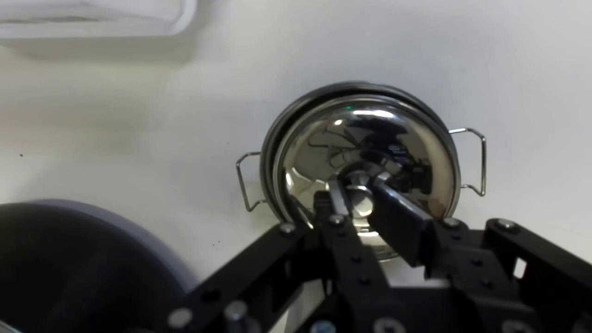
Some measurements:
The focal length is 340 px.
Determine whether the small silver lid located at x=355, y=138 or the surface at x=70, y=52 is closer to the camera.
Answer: small silver lid located at x=355, y=138
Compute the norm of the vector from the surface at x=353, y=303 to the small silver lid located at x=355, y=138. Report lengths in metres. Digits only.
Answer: 0.10
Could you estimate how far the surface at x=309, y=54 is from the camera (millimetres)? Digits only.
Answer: 192
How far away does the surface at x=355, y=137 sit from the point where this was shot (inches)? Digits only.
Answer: 6
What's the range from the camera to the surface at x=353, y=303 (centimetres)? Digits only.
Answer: 8
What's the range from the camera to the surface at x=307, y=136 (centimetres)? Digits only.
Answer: 17
